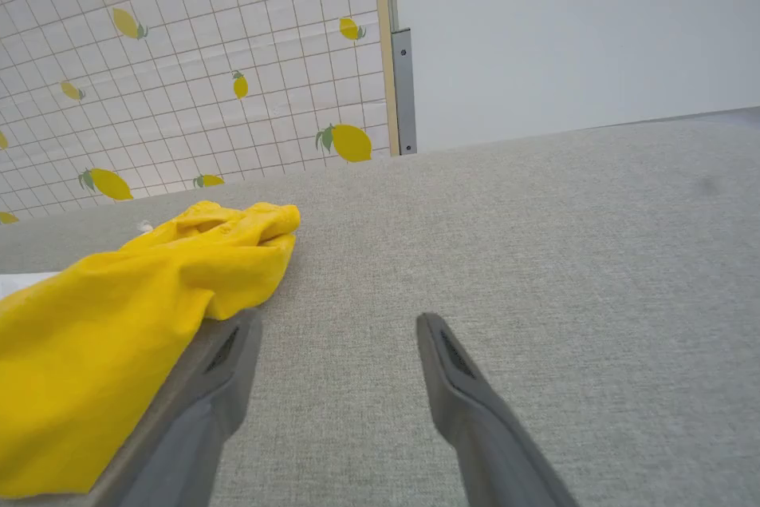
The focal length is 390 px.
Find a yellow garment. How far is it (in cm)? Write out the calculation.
Location: (46, 380)
Endpoints: (31, 285), (100, 473)
Size in the image = sqrt((100 - 31)^2 + (473 - 285)^2) = 200 px
Actual size ≈ 8.2 cm
Depth = focal length * actual size / size in the image = 390 * 8.2 / 200 = 16.0 cm
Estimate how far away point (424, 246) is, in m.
0.236
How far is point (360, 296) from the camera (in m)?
0.210
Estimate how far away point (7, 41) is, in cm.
74.8
